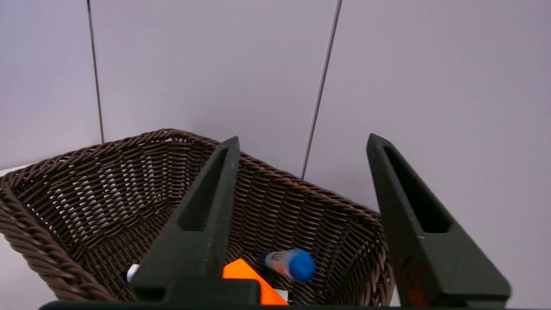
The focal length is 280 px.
Euclidean the marker at (290,263)–the spot at (26,63) - 441 millimeters
estimated depth of the spot at (46,212) - 250 millimeters
far object the spot at (407,156) vs the spot at (26,63) - the spot at (26,63)
real distance the spot at (193,102) to the spot at (407,156) - 261 millimeters
the marker at (290,263) camera range - 258 millimeters
distance camera to the spot at (193,102) - 360 millimeters
the spot at (281,272) camera depth - 273 millimeters
viewer distance to the spot at (57,35) - 396 millimeters
